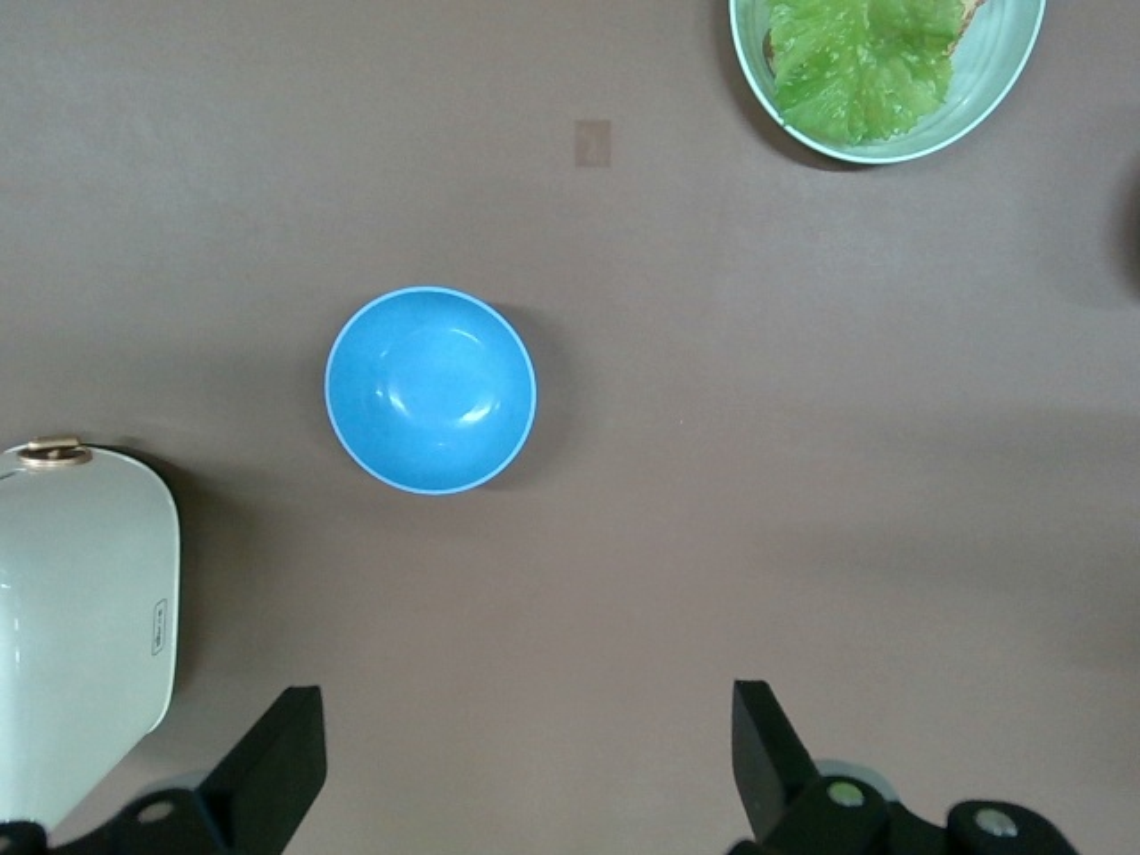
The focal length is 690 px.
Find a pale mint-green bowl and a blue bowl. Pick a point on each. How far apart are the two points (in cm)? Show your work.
Pale mint-green bowl: at (994, 48), depth: about 44.6 cm
Blue bowl: at (430, 374), depth: about 48.9 cm
Difference in the image plane: about 43.0 cm
Depth difference = 48.9 - 44.6 = 4.3 cm
Distance = sqrt(difference in the image plane^2 + depth difference^2) = sqrt(43.0^2 + 4.3^2) = 43.2 cm
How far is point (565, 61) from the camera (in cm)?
45.2
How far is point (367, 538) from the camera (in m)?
0.523
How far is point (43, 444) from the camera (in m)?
0.462
